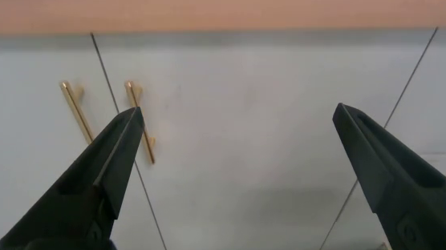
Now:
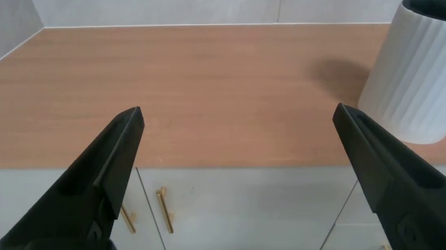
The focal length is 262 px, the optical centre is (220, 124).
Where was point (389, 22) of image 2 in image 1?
out of view
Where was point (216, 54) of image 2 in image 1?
out of view
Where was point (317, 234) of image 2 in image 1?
[347, 179]
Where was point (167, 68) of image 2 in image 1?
out of view
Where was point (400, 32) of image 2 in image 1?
out of view
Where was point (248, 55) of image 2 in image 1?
out of view
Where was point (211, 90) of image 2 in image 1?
out of view
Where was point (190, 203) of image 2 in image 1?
[176, 114]
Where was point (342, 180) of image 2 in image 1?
[395, 67]
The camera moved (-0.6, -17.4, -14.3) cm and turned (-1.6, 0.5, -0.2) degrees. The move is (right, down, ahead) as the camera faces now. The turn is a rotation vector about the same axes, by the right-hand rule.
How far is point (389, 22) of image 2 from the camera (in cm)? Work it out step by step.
Same point in image 1: out of view, so can't triangulate
Depth by eye: about 84.2 cm
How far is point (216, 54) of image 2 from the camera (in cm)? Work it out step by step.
Same point in image 1: out of view, so can't triangulate
Depth by eye: about 68.0 cm
